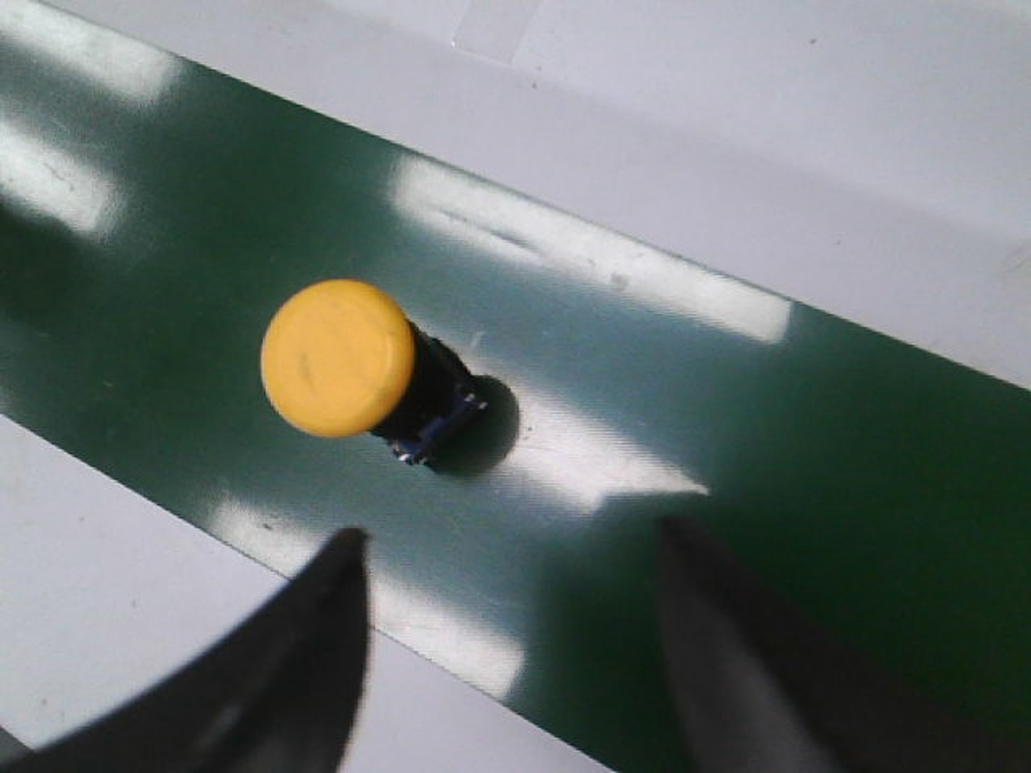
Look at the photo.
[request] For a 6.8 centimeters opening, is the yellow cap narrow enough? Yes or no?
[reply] Yes
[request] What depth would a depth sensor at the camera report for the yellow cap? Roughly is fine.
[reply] I'd say 17 centimeters.
